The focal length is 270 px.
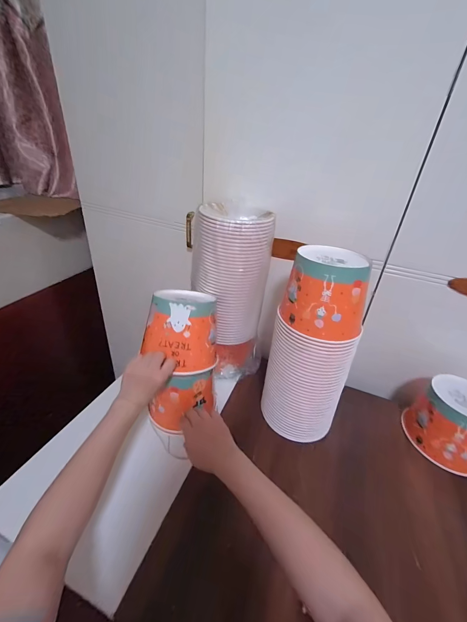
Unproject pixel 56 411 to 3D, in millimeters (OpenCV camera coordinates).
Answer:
(-716, 393, 1142)

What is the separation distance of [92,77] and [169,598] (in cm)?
123.3

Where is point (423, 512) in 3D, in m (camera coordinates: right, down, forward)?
(0.346, 0.361, 0.535)

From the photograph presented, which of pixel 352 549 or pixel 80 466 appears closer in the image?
pixel 80 466

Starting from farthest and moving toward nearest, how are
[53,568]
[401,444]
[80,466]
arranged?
[401,444]
[80,466]
[53,568]

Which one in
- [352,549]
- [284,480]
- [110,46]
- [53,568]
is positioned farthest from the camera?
[110,46]

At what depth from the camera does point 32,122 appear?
965 millimetres

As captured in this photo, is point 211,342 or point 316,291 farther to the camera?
point 211,342

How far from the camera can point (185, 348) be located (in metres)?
0.515

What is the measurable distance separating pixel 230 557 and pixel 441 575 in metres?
0.327

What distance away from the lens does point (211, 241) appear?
54.2cm

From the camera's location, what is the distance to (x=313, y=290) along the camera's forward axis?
1.512 feet

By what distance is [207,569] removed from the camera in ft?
1.494

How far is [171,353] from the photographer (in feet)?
1.676

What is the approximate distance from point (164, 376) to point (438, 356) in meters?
0.665

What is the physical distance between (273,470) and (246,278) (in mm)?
397

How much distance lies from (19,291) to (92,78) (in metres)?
0.737

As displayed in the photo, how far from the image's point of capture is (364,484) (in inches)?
22.14

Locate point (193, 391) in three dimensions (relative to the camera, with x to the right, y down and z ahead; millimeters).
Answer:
(-81, 154, 564)

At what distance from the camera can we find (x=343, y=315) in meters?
0.463

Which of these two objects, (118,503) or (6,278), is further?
(6,278)

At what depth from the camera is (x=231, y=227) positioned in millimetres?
509

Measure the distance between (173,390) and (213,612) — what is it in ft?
1.030
